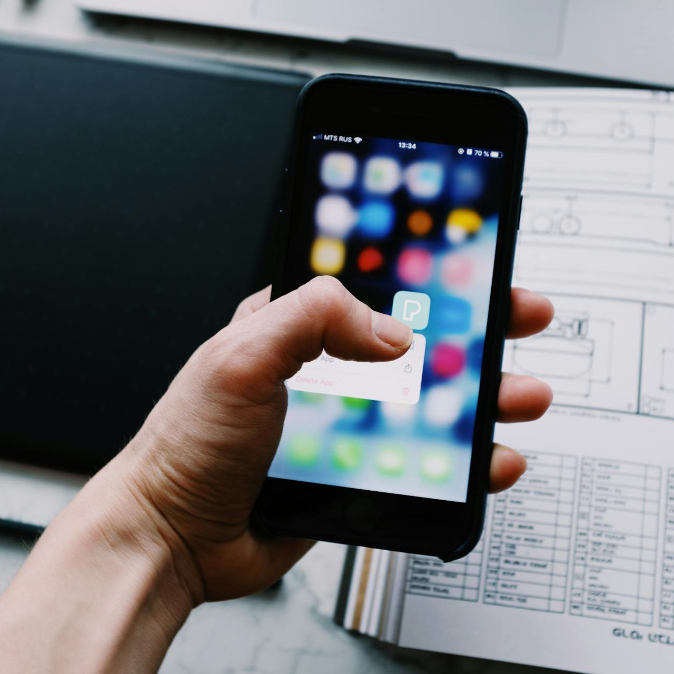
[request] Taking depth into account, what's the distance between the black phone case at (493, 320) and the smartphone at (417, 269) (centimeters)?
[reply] 2.8 centimeters
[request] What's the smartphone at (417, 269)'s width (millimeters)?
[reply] 71 millimeters
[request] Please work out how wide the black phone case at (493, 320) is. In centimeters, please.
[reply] 7.1 centimeters
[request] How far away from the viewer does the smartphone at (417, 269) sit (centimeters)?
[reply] 26.5 centimeters
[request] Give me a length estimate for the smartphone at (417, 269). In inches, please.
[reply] 5.6 inches
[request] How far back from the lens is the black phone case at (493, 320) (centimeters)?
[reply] 26.2 centimeters
